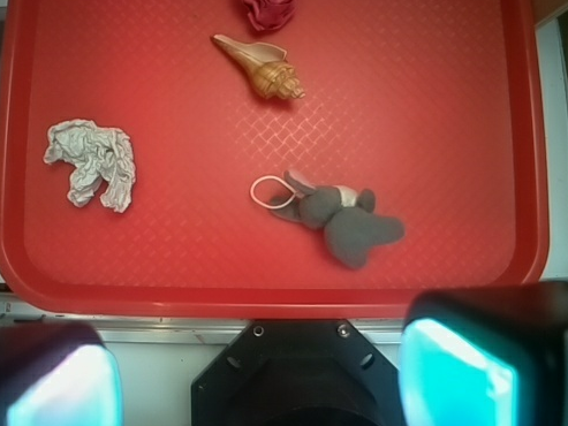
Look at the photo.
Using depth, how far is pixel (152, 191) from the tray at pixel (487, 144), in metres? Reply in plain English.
distance from pixel (152, 191) to the tray at pixel (487, 144) is roughly 0.26 metres
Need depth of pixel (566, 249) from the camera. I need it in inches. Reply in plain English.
The estimated depth of pixel (566, 249) from the camera is 12 inches.
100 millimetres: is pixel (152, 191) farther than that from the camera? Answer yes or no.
Yes.
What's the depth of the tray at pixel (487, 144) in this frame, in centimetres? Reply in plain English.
Looking through the camera, the tray at pixel (487, 144) is about 29 centimetres away.
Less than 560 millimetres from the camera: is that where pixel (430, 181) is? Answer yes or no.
Yes.
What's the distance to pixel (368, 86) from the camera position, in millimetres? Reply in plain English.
The range from the camera to pixel (368, 86) is 288 millimetres.
